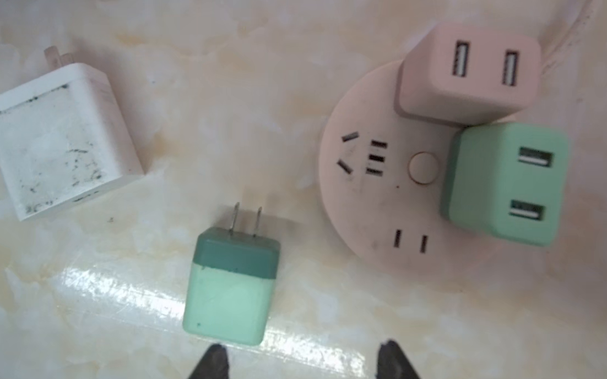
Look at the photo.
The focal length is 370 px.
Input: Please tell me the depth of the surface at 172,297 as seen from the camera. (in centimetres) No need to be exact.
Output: 21
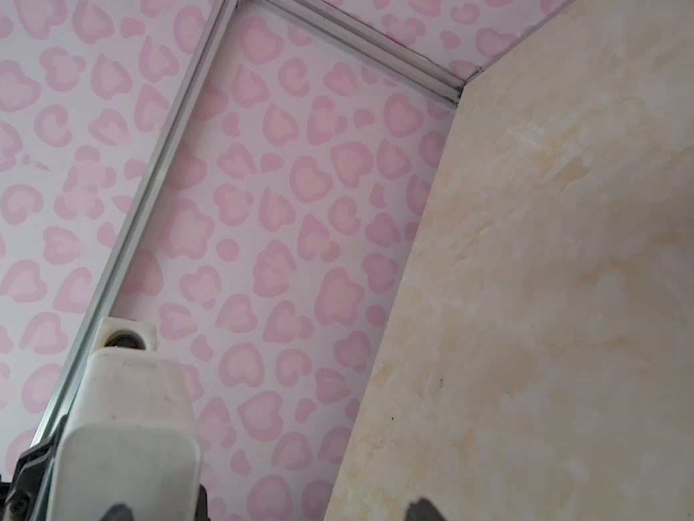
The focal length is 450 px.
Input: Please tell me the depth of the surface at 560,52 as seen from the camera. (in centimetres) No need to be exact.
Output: 56
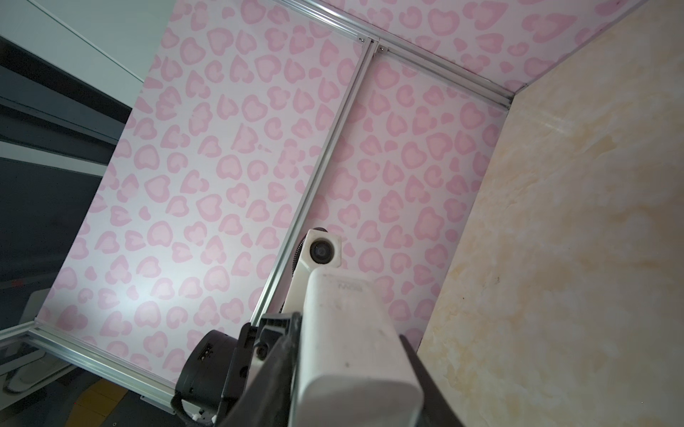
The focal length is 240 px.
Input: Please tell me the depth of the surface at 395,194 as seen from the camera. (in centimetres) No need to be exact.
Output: 67
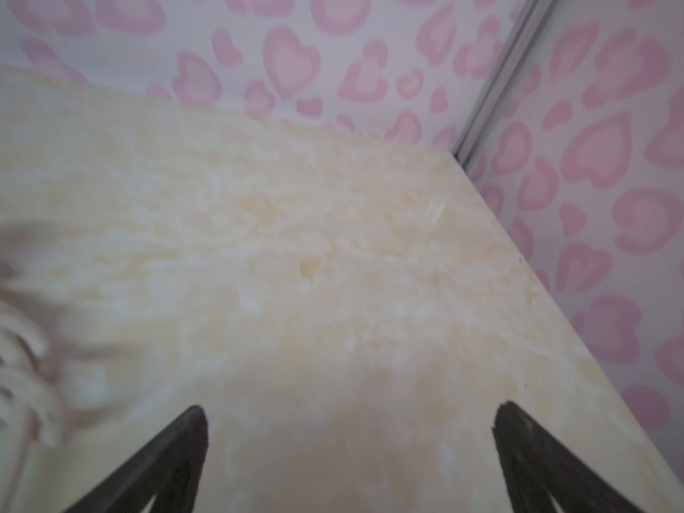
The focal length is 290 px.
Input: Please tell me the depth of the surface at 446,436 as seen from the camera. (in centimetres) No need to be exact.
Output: 17
